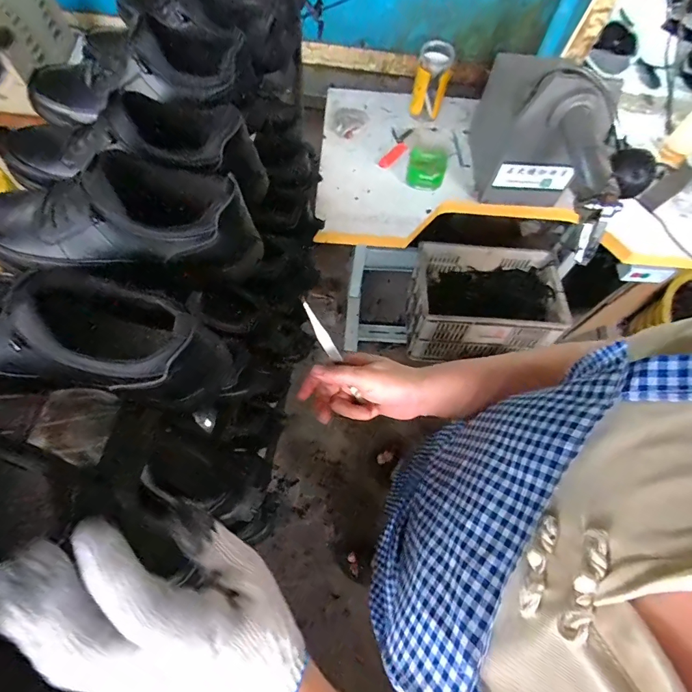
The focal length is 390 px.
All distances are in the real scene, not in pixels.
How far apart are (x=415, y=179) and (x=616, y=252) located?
564 mm

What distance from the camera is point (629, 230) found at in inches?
39.94

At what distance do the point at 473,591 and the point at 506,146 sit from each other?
3.128ft

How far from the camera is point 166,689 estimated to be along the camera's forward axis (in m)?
0.197

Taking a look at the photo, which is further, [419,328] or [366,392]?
[419,328]

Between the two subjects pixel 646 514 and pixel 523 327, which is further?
pixel 523 327

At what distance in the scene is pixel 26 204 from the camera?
42.4cm

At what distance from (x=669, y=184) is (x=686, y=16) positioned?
1319 millimetres

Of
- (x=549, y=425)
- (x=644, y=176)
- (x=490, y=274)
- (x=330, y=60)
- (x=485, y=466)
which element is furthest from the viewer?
(x=490, y=274)

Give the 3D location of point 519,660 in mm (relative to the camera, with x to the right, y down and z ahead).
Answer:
(87, 158, 197)

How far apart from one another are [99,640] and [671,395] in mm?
312

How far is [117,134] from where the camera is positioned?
376mm

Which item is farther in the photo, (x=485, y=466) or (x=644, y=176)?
(x=644, y=176)

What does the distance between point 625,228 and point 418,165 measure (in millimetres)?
557

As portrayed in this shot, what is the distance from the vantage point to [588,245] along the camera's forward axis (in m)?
0.698

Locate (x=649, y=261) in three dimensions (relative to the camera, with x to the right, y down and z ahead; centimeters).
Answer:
(79.8, -22.1, 103.4)

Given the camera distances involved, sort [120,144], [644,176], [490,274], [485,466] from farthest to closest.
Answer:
[490,274], [644,176], [120,144], [485,466]

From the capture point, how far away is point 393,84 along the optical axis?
143.1cm

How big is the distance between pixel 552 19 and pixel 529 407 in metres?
1.663

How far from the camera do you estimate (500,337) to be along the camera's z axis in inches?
60.87

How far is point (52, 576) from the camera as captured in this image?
0.584 ft

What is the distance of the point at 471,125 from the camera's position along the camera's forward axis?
1.157 meters

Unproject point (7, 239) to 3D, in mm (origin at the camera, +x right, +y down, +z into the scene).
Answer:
(-322, -101, 374)
